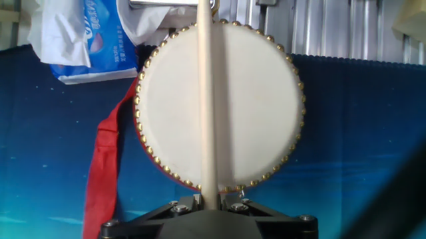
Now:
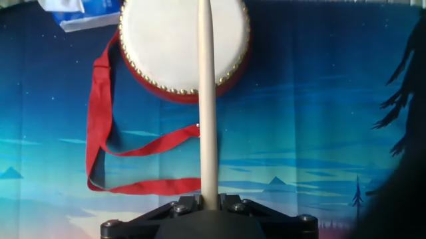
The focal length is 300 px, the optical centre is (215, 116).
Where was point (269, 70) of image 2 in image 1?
[314, 142]
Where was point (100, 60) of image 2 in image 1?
[106, 123]
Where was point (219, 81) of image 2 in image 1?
[262, 178]
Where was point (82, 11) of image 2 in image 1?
[88, 66]
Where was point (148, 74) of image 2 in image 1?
[170, 165]
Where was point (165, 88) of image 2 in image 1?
[191, 184]
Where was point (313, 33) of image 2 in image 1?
[369, 99]
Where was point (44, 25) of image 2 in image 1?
[40, 75]
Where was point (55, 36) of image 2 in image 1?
[52, 89]
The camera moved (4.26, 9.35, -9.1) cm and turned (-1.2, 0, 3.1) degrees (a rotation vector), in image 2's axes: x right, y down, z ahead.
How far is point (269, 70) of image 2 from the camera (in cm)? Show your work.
Same point in image 1: (314, 142)
Lens distortion: small
Corrected for the turn = (314, 142) rotated by (1.2, 0, -3.1) degrees = (315, 130)
Disparity in y = 130 − 70 = 60 px
Pixels from centre = 130 − 116 = 14 px
Depth = (focal length × move down − pixels from centre × move ahead) / disparity = (300 × 9.35 − 14 × (-9.1)) / 60 = (2805 − (-127.4)) / 60 = 2932.4 / 60 = 48.9 cm
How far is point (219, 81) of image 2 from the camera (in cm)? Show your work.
Same point in image 1: (262, 178)
Lens distortion: small
Corrected for the turn = (262, 178) rotated by (1.2, 0, -3.1) degrees = (265, 169)
Disparity in y = 169 − 81 = 88 px
Pixels from centre = 169 − 116 = 53 px
Depth = (focal length × move down − pixels from centre × move ahead) / disparity = (300 × 9.35 − 53 × (-9.1)) / 88 = (2805 − (-482.3)) / 88 = 3287.3 / 88 = 37.4 cm
